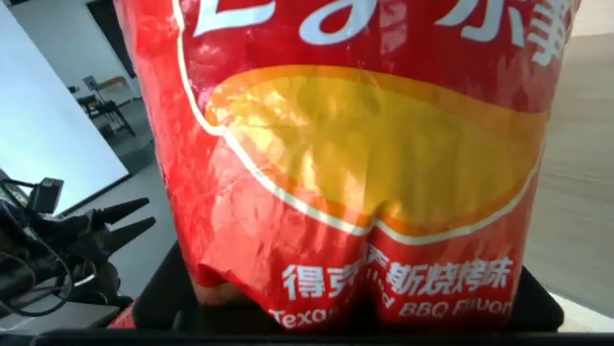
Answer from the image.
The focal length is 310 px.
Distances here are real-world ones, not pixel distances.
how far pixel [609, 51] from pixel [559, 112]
17.1 cm
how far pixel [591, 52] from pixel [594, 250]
36.3 cm
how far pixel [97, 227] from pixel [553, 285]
59.7 cm
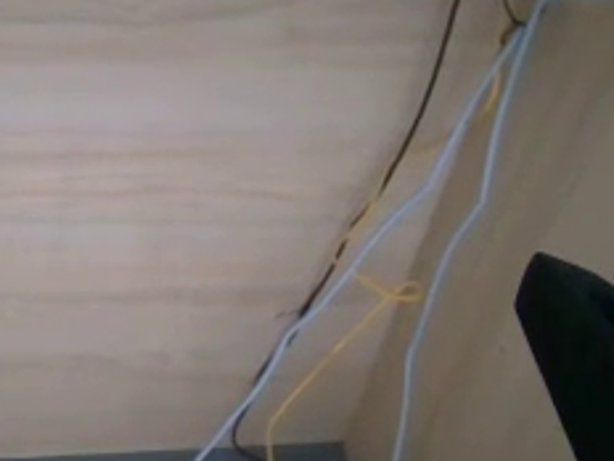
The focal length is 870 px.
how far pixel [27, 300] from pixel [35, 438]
25.6 cm
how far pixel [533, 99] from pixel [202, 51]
28.0 cm
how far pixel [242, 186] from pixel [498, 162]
23.3 cm
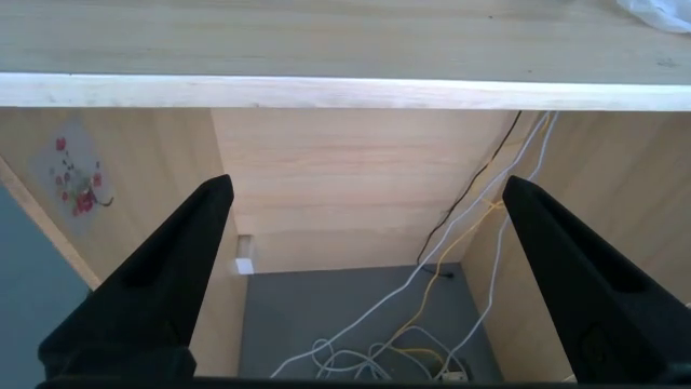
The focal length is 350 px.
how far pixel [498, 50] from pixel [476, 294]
97.8 cm
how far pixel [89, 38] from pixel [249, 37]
8.2 cm
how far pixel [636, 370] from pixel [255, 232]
89.9 cm
